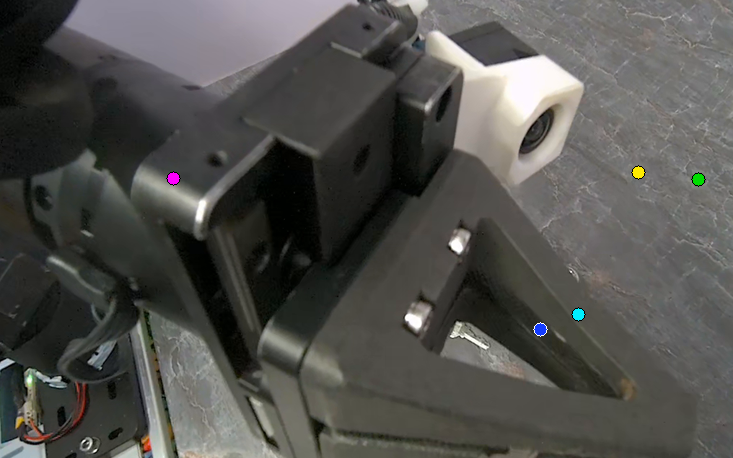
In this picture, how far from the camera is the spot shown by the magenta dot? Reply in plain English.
77 mm or so.
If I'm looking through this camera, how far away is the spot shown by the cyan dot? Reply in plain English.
Looks like 104 mm.
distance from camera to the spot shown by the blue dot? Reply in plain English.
It's roughly 114 mm from the lens.
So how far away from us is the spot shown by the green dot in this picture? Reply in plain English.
About 385 mm.
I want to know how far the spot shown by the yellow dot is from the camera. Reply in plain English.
It's roughly 404 mm from the lens.
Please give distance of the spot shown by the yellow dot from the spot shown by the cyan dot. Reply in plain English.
Approximately 362 mm.
